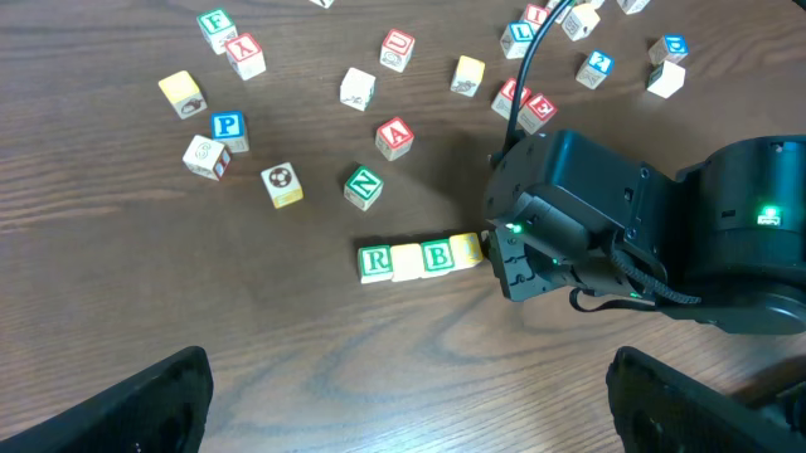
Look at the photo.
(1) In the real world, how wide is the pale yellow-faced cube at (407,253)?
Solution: 3.0 centimetres
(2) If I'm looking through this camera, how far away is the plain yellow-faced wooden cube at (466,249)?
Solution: 40.9 centimetres
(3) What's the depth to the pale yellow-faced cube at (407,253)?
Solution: 39.6 centimetres
